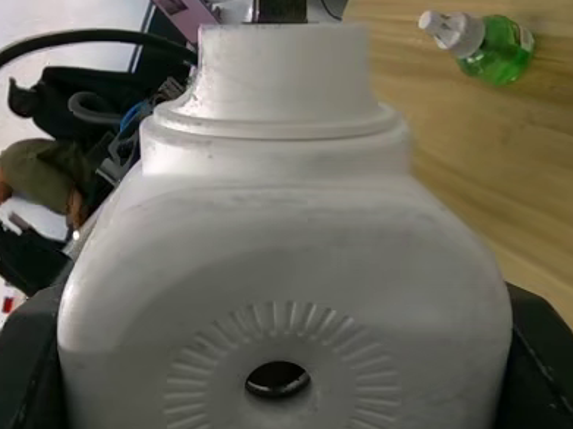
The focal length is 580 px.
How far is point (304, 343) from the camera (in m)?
0.069
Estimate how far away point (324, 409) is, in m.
0.072
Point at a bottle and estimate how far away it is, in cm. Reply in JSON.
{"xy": [493, 46], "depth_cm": 38.8}
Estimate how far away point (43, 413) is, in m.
0.066
